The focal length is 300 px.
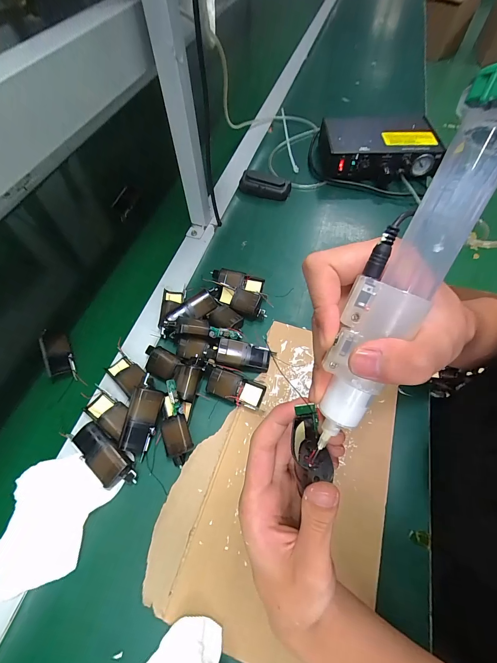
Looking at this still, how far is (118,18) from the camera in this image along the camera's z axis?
0.358 metres

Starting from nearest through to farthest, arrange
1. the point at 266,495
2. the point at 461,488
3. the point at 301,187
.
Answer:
the point at 266,495 < the point at 461,488 < the point at 301,187

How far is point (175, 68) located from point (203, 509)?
546mm

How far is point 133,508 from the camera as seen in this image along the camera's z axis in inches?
13.34

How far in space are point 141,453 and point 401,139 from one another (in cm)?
76.2

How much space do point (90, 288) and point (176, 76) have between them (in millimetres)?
703

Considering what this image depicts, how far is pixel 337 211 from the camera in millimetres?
611

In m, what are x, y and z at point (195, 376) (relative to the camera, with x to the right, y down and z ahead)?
(-0.068, 0.058, 0.383)

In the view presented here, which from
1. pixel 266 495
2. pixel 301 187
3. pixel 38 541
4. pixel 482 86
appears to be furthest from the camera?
pixel 301 187

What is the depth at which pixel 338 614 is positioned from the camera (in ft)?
0.683

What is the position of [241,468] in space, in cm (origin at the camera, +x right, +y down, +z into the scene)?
(-0.9, 16.7, 36.0)

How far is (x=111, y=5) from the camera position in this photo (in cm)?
35.3

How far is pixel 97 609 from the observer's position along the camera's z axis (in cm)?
29.8

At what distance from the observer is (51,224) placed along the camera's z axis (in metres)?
0.771

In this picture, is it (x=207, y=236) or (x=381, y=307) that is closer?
(x=381, y=307)

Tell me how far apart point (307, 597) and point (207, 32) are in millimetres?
638

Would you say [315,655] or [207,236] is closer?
[315,655]

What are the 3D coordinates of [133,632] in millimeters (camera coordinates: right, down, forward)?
(-112, 295, 290)

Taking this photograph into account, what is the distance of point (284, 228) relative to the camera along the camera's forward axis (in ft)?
1.941

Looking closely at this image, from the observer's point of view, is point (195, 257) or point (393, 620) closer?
point (393, 620)

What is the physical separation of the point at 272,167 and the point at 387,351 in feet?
2.190

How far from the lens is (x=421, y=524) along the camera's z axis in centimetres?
32.9

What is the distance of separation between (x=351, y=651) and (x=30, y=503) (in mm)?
354
